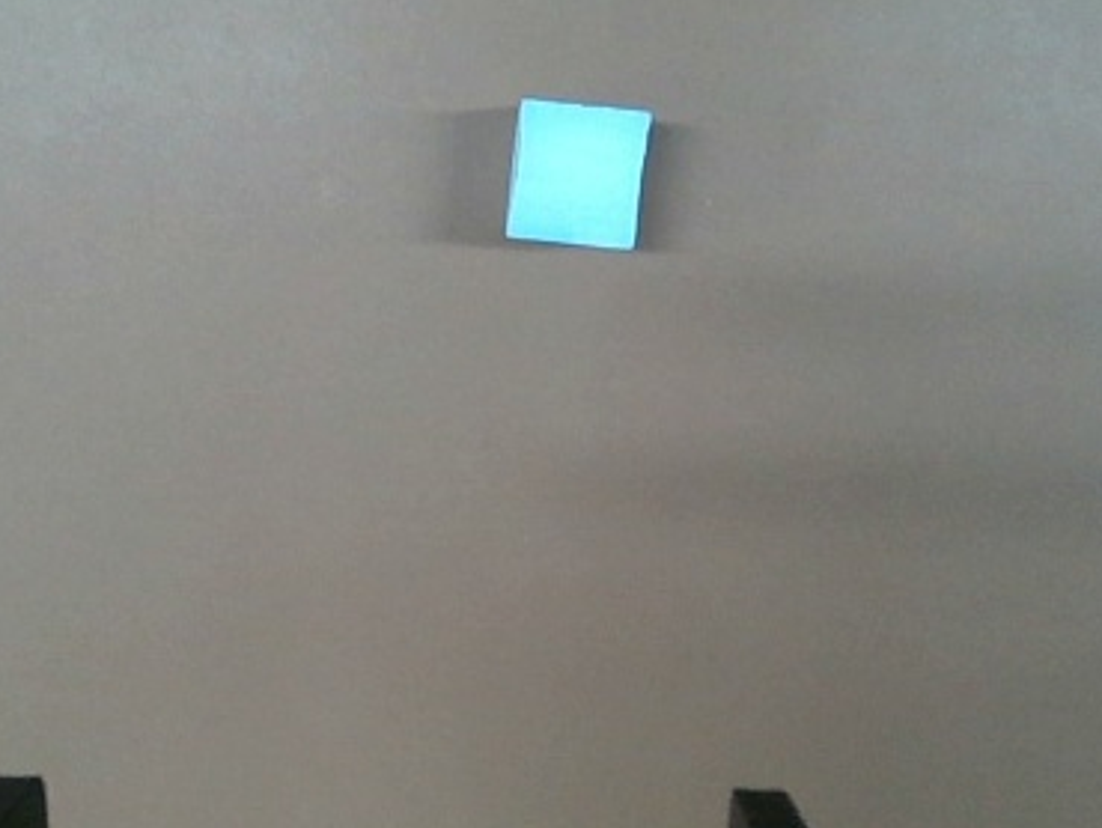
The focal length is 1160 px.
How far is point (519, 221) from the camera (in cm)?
52.6
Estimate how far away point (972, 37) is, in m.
0.560
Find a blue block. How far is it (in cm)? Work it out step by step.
Position in the image: (576, 153)
Opposite edges: (570, 242), (586, 106)
Apparent size = √((586 - 570)² + (242 - 106)²) = 137 px
Physical size ≈ 6.0 cm
Depth = focal length × physical size / apparent size = 1160 × 6.0 / 137 = 50.8 cm
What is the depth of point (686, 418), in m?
0.603
